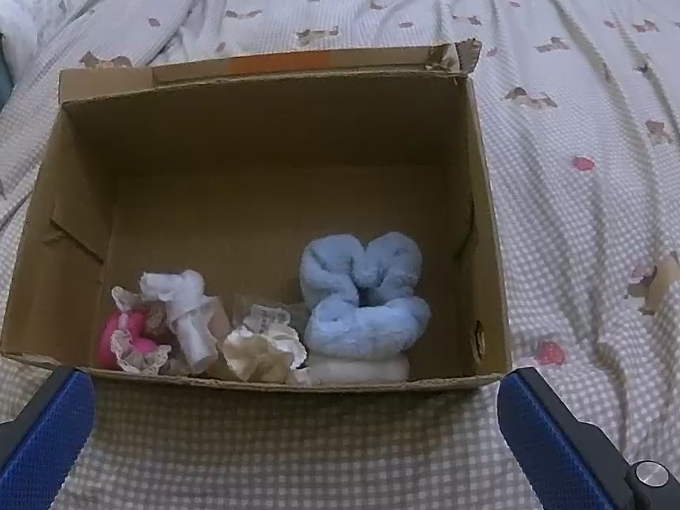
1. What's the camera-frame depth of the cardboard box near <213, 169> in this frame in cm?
39.4 centimetres
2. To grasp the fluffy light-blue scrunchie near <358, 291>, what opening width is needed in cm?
7.0 centimetres
